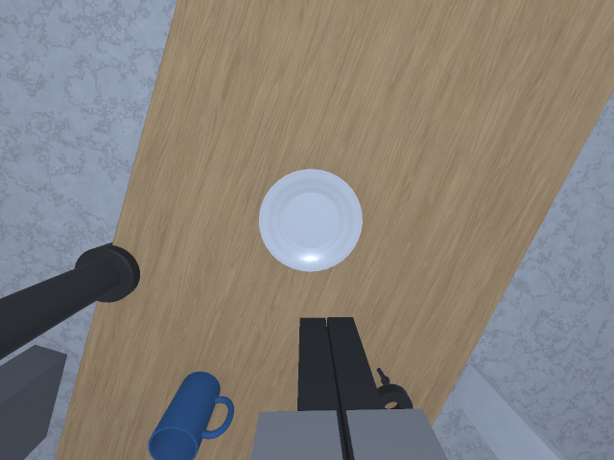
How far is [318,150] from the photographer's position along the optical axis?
406mm

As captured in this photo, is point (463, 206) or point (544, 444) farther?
point (544, 444)

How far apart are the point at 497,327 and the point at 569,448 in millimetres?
959

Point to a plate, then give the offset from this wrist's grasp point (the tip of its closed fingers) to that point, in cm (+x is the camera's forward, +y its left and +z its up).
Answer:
(310, 219), offset (28.9, 0.4, 6.9)

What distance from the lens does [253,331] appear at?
45.7 cm

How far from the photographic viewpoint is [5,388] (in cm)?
113.6

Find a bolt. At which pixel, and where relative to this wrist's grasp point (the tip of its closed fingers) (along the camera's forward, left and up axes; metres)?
[384, 379], offset (0.336, -0.126, -0.208)

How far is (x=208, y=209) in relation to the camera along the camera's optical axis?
418 millimetres

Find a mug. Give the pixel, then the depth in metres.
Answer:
[189,419], 0.380 metres

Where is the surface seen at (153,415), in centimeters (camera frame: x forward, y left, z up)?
(48.2, 27.7, -33.4)

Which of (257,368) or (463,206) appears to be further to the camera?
(257,368)

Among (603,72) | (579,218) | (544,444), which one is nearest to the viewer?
(603,72)

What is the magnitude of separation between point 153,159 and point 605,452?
9.014ft

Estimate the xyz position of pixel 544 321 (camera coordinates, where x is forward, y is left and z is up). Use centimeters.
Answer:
(142.9, -126.8, -48.9)

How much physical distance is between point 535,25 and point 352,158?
31.8cm

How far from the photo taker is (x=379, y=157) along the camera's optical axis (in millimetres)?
411

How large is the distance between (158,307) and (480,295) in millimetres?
542

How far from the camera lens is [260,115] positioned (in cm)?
39.5

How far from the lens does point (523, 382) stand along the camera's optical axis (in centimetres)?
149.4

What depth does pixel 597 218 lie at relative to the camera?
4.377 feet
